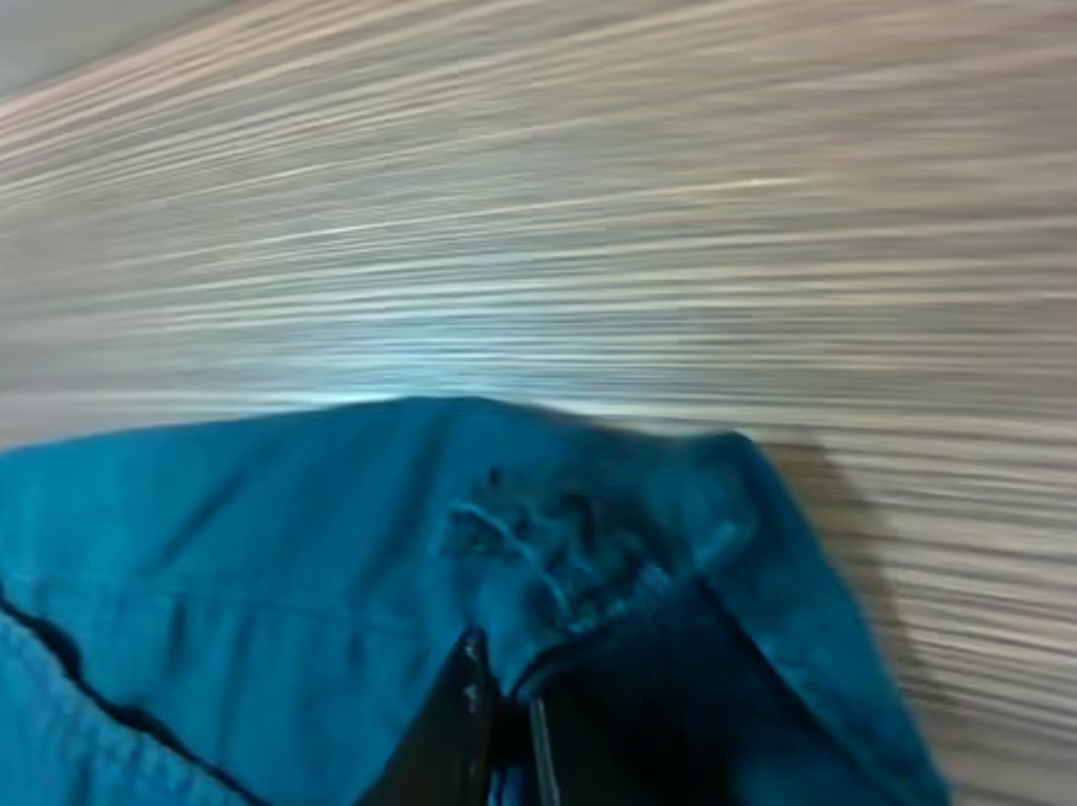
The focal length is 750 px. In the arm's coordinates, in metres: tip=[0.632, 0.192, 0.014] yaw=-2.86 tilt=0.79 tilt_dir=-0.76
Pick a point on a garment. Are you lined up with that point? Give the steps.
Garment: at (143, 614)
Where the gripper would land if lowered vertically: (582, 650)
Error right in the image ≈ -0.091 m
Error up in the image ≈ 0.002 m
Image right, in the arm's axes = (cos(yaw), sin(yaw)) = (cos(-2.86), sin(-2.86)) = (-0.961, -0.278)
Image up, in the arm's axes = (-sin(yaw), cos(yaw)) = (0.278, -0.961)
Move = error right × image right + error up × image up = -0.091 × (-0.961, -0.278) + 0.002 × (0.278, -0.961) = (0.088, 0.023) m
New position = tip + move = (0.632, 0.192) + (0.088, 0.023) = (0.720, 0.215) m
Distance to move = √(0.088² + 0.023²) = 0.091 m
Lined up (within 0.02 m)? 0.091 ≥ 0.02, so no
